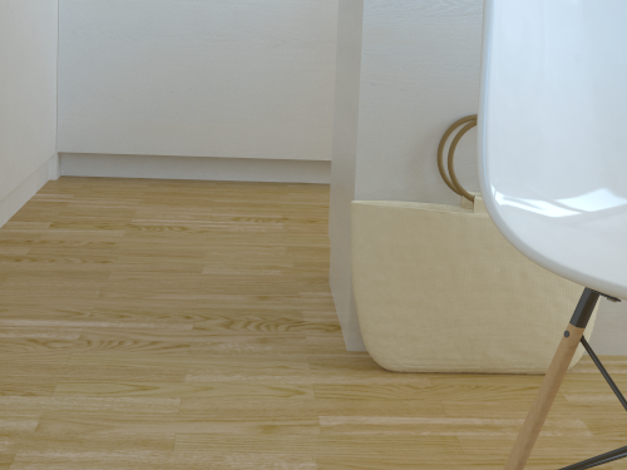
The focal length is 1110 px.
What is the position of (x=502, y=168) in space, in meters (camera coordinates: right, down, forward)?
(0.19, -0.07, 1.11)

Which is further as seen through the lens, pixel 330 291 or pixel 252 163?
pixel 252 163

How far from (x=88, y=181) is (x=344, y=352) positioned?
1.96 m

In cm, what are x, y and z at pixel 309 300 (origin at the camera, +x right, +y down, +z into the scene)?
(-1, 15, 259)

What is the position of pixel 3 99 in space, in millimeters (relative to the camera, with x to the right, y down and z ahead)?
(-843, -369, 3023)

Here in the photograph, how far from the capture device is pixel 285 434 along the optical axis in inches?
72.3

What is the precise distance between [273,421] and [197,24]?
225cm

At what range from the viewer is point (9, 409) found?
1898mm

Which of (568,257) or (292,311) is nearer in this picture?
(568,257)

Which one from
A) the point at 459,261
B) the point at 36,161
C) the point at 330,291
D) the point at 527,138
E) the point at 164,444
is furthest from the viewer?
the point at 36,161

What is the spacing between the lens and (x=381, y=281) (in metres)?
2.09

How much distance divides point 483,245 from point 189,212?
1597 mm

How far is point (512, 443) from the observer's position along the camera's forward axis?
183 centimetres

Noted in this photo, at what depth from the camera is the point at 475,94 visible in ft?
7.05

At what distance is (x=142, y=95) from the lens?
3894 millimetres

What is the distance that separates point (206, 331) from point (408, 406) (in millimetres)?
543

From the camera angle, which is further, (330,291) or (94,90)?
(94,90)

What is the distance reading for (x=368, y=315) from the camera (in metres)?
2.11

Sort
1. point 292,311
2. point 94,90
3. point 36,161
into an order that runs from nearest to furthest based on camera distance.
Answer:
point 292,311, point 36,161, point 94,90

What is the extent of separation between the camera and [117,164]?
4.04 m

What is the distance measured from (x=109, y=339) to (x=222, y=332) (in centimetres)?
23

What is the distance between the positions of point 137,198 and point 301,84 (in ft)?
2.36

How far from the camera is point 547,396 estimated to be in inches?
45.3
